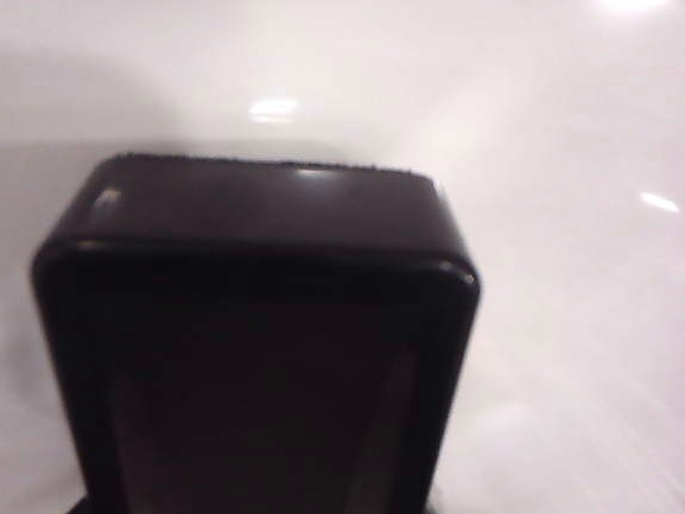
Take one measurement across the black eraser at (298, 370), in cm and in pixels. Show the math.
Physical size ≈ 5.1 cm
Endpoints: (52, 360), (457, 377)
Size in the image = √((457 - 52)² + (377 - 360)²) = 405 px
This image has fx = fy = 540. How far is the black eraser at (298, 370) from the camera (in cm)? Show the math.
Distance = focal length × physical size / size in the image = 540 × 5.1 / 405 = 6.8 cm
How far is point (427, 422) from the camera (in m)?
0.07
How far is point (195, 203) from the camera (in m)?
0.07
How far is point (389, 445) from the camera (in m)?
0.08
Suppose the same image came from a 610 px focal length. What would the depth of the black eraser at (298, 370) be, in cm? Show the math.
Distance = focal length × physical size / size in the image = 610 × 5.1 / 405 = 7.7 cm
